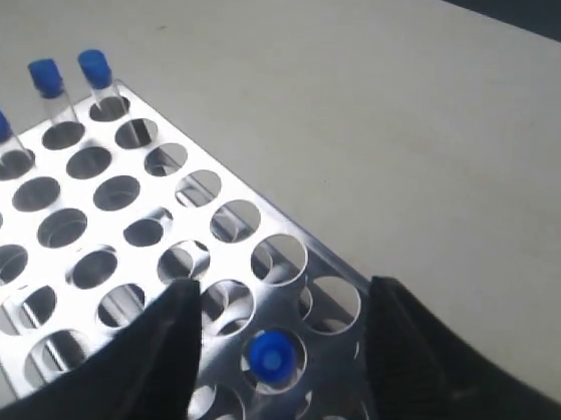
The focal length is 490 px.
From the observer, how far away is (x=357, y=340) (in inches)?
6.38

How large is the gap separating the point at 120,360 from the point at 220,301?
104mm

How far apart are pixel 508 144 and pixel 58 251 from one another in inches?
10.81

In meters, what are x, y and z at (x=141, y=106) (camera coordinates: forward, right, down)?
(0.252, -0.071, -0.053)

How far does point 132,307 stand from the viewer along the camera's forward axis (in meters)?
0.189

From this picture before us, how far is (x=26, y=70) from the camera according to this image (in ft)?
1.464

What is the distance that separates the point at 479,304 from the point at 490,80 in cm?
19.0

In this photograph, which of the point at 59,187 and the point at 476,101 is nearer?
the point at 59,187

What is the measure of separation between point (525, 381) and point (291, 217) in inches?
5.86

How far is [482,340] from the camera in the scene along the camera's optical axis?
246 millimetres

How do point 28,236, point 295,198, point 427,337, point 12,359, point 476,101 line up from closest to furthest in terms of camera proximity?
point 427,337
point 12,359
point 28,236
point 295,198
point 476,101

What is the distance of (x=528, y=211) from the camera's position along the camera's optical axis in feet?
0.949

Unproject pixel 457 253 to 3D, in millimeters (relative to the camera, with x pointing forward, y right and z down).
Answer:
(277, 98, 24)

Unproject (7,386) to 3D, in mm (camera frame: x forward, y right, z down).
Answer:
(259, -137, 88)

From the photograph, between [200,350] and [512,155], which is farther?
[512,155]

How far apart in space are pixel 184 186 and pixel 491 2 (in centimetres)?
70.4

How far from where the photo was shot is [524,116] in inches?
13.32

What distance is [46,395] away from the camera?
0.071 metres

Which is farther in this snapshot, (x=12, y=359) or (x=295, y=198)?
(x=295, y=198)

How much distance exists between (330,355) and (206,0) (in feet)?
1.411

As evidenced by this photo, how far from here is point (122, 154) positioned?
0.763ft

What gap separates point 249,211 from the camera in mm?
210

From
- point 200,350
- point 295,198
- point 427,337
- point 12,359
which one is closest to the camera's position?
point 427,337
